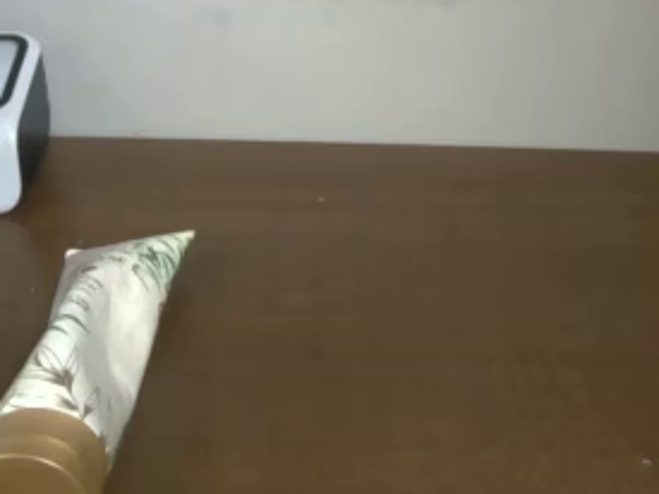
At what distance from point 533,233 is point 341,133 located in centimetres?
19.0

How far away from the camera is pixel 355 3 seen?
1.885 feet

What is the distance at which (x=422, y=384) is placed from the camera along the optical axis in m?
0.378

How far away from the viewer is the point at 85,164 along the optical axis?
58.5cm

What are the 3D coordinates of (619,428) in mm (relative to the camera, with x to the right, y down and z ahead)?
(132, 82, 356)

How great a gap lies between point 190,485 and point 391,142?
37.9 centimetres

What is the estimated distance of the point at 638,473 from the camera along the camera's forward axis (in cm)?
33.1

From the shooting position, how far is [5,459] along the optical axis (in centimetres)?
26.7

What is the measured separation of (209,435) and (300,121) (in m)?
0.336

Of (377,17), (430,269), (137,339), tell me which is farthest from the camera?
(377,17)

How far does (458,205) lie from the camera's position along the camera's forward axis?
543 mm

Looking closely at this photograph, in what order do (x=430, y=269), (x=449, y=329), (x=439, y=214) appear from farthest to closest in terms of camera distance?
(x=439, y=214) → (x=430, y=269) → (x=449, y=329)

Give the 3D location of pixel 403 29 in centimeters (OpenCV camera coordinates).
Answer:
(5.6, -16.4, 58.5)

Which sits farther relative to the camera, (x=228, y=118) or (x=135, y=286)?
(x=228, y=118)

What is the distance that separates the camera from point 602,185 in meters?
0.577

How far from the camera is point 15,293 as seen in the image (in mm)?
434

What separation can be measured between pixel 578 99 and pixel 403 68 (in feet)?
0.465

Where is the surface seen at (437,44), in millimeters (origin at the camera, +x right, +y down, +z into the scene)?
(82, -155, 590)

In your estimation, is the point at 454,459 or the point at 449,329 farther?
the point at 449,329

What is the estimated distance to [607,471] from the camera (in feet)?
1.090

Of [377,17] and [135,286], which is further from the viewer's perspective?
[377,17]

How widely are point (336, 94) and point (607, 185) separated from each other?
21.7cm

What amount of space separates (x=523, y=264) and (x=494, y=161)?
155 mm
